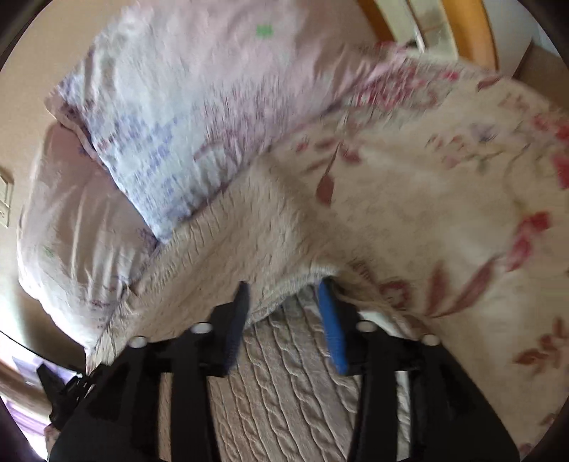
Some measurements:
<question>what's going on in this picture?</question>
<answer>a black gripper is reaching toward a beige cable-knit garment spread on a bed with floral bedding and pillows.</answer>
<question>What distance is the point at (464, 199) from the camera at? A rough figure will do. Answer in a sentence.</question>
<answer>The camera sees the point at (464, 199) at a depth of 11 cm.</answer>
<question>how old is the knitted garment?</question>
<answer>can't tell from the photo</answer>
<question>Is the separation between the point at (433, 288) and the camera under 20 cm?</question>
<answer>Yes.</answer>
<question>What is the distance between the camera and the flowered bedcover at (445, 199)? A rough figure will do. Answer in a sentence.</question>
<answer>In camera coordinates, the flowered bedcover at (445, 199) has a depth of 12 cm.</answer>
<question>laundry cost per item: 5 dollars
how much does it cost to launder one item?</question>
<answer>5 dollars</answer>
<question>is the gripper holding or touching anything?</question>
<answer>the fingers are right at the beige knitted fabric and look to be touching it, though it's not clear they have a grip on it.</answer>
